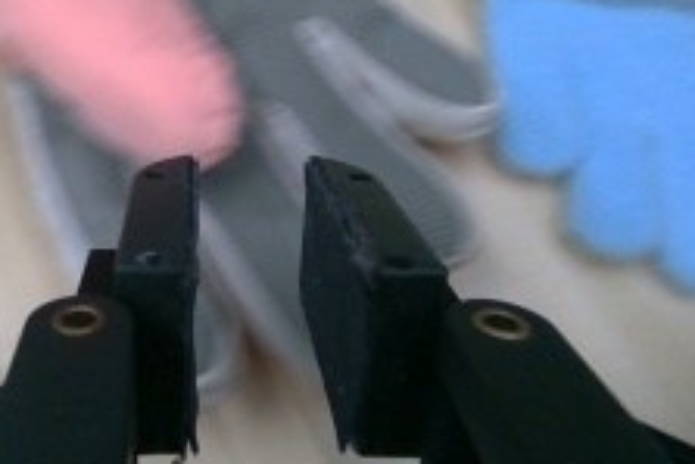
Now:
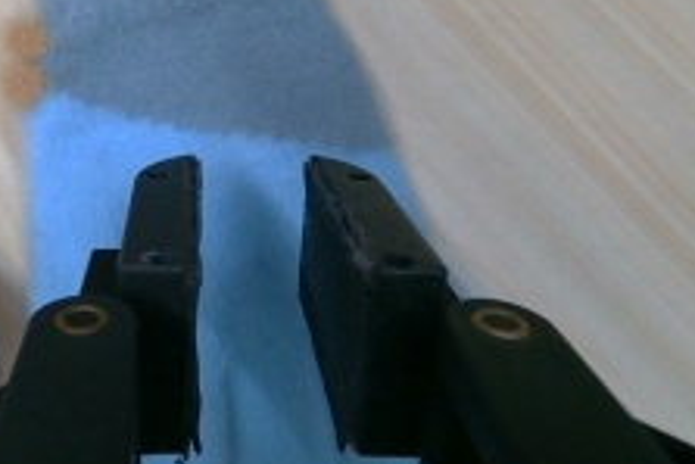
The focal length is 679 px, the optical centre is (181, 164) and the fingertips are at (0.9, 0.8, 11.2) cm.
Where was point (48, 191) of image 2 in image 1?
[502, 33]
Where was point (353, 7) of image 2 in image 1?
out of view
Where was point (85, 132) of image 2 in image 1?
[527, 0]
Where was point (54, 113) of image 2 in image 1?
out of view
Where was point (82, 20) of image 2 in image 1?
out of view
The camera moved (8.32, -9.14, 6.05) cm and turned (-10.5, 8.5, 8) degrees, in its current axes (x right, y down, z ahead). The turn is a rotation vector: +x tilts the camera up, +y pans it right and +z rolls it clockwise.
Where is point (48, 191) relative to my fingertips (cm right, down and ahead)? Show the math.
In image 1: (502, 33)
Lens distortion: small
Without the rotation = (502, 33) rotated by (10.5, -8.5, -8) degrees = (371, -128)
Parallax in x = 371 - 48 = 323 px
Pixels from centre = 371 - 181 = 190 px
Depth = (focal length * move right - pixels from centre * move ahead) / parallax = (679 * 8.32 - 190 * 6.05) / 323 = (5649.28 - 1149.5) / 323 = 4499.78 / 323 = 13.9 cm
Right of the camera = (x - centre x) * depth / focal length = (48 - 181) * 13.9 / 679 = -2.7 cm
Down from the camera = (y - centre y) * depth / focal length = (191 - 164) * 13.9 / 679 = 0.6 cm
Offset = (right, down, depth) - fingertips = (-2.7, 0.6, 13.9) - (0.9, 0.8, 11.2) = (-3.6, -0.2, 2.7) cm
Between the fingers? no
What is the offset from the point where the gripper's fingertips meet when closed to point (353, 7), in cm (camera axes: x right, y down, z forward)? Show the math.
In image 1: out of view, so can't triangulate
Depth: about 15.0 cm
Right of the camera = (x - centre x) * depth / focal length = (353 - 181) * 15.0 / 679 = 3.8 cm
Down from the camera = (y - centre y) * depth / focal length = (7 - 164) * 15.0 / 679 = -3.5 cm
Offset = (right, down, depth) - fingertips = (3.8, -3.5, 15.0) - (0.9, 0.8, 11.2) = (2.9, -4.3, 3.8) cm
Between the fingers? no
